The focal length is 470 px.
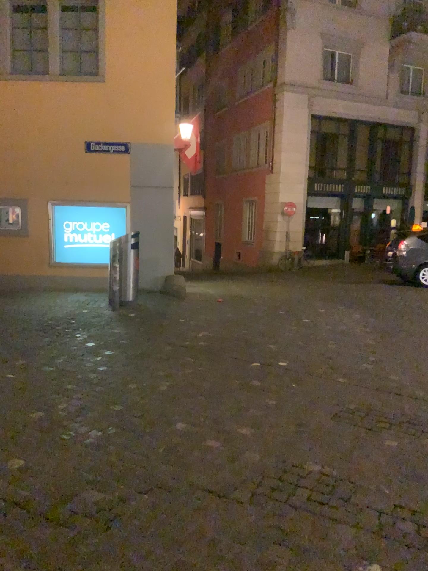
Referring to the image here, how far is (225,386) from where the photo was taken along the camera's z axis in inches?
166

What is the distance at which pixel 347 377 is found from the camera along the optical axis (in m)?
4.42

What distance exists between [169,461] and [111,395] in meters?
1.22

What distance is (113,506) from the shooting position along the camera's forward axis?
2.46 m

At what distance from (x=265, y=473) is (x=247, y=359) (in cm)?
221

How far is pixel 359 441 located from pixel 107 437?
66.6 inches

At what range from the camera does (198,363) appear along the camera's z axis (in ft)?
15.9

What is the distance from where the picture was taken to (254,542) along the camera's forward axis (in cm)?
220

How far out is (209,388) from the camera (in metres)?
4.14

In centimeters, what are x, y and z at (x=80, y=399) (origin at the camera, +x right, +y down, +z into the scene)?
(-108, 98, 385)

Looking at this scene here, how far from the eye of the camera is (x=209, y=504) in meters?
2.48

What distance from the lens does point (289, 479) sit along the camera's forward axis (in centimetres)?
271

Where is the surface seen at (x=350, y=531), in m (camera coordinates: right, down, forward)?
(0.66, 1.21, 2.27)

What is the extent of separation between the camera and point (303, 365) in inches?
187

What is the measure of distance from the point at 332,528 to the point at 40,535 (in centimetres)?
139

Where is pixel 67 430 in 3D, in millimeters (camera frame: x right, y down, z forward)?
(-1017, 1051, 3293)
